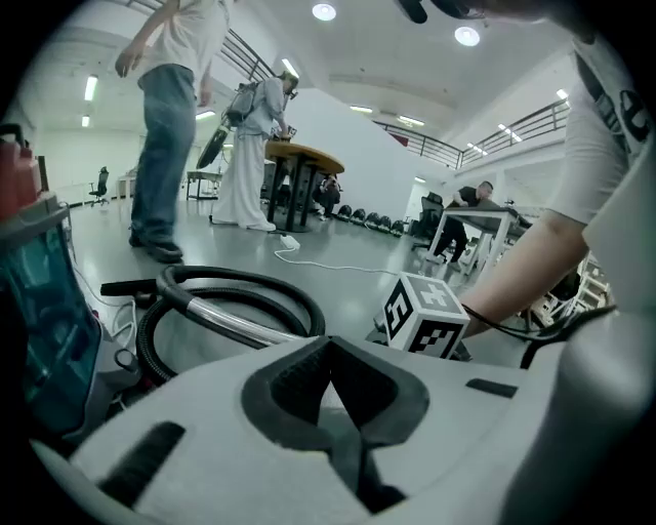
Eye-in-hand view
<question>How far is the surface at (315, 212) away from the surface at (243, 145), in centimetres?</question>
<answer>244.5 centimetres</answer>
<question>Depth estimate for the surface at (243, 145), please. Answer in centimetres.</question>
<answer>95.8 centimetres</answer>
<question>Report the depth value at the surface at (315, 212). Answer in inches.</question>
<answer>132.5 inches</answer>
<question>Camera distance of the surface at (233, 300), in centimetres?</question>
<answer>47.0 centimetres</answer>
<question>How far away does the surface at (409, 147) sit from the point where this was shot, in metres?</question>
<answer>4.622 metres</answer>
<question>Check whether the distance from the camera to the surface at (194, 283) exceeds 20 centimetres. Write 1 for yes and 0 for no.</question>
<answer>1</answer>
